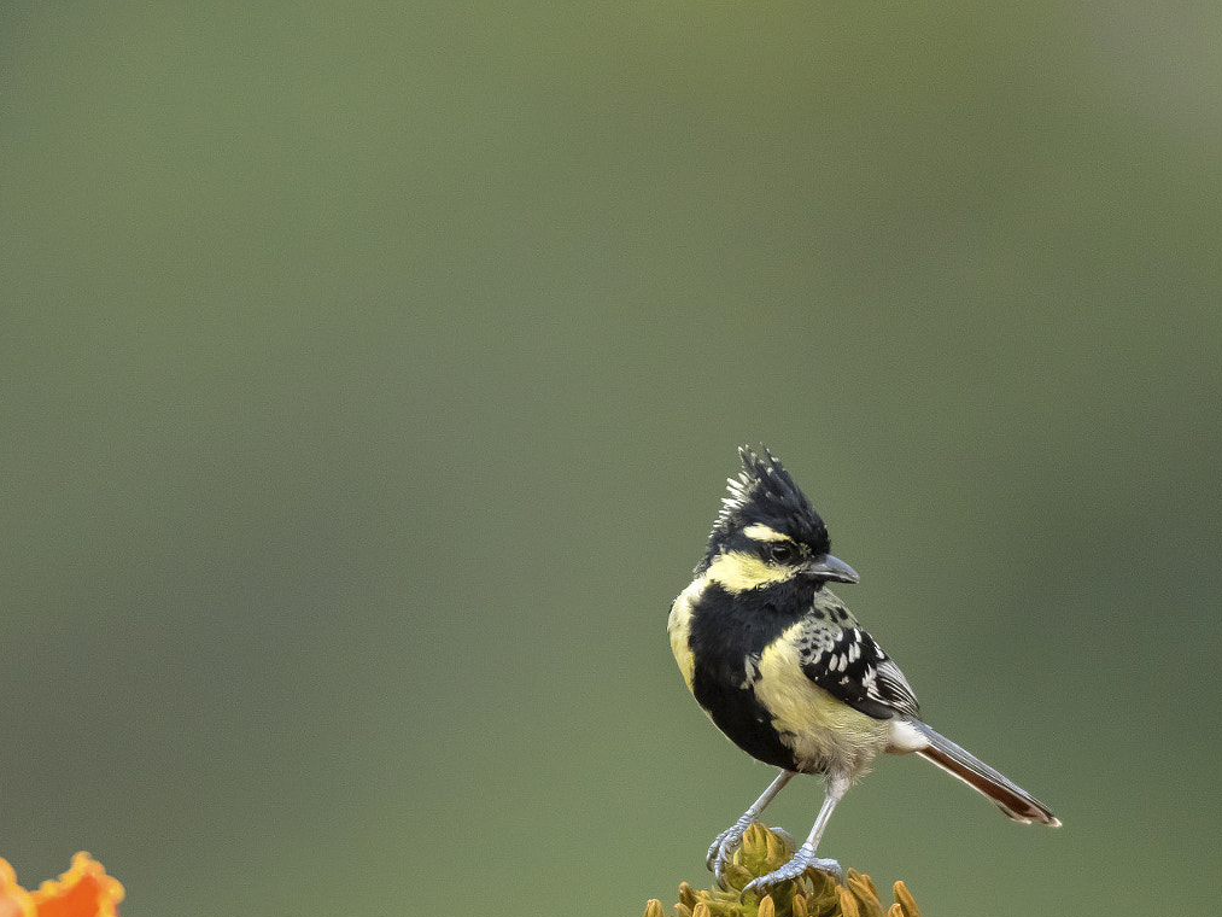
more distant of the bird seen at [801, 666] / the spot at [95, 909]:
The bird seen at [801, 666].
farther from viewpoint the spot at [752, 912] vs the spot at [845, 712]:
The spot at [845, 712].
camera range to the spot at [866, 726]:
0.72 m.
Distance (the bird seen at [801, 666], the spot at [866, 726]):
0.04 m.
